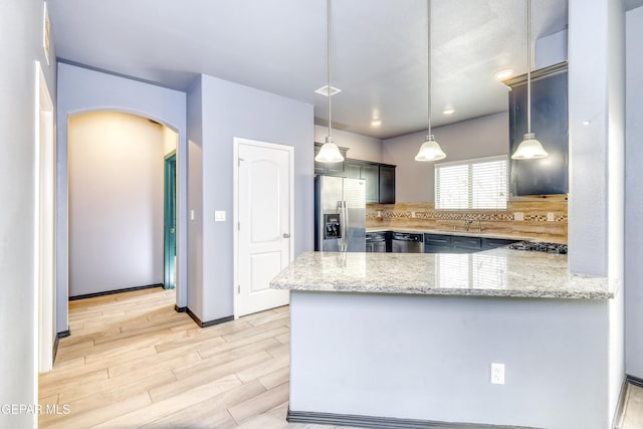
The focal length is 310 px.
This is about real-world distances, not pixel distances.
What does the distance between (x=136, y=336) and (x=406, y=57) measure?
151 inches

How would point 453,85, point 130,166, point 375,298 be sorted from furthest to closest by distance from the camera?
point 130,166, point 453,85, point 375,298

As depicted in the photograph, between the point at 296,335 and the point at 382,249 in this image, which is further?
the point at 382,249

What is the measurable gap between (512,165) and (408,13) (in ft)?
4.96

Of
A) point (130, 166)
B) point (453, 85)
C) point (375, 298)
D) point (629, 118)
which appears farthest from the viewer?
point (130, 166)

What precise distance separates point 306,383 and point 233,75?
3.07 m

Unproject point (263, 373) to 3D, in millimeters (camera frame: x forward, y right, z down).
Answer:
(2400, -450, 1237)

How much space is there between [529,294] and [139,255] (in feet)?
16.6

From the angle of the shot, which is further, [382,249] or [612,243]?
[382,249]

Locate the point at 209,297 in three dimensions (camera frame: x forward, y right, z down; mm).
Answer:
(3367, -1224, 911)

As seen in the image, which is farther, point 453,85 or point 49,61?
point 453,85

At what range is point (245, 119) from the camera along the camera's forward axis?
364cm

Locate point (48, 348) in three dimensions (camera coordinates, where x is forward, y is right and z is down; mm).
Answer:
(2418, -2141, 1049)

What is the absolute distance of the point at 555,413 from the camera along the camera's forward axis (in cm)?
161

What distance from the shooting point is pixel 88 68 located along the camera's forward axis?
10.3ft

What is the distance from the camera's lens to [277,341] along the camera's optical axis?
2.97 meters

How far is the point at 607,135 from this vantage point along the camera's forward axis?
1677 millimetres

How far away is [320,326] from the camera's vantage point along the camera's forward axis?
1.77m

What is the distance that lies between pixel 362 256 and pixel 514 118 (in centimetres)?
173

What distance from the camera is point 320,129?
539 cm

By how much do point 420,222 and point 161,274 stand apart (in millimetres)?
4584

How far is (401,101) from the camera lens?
419 cm

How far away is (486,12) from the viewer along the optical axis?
229 cm
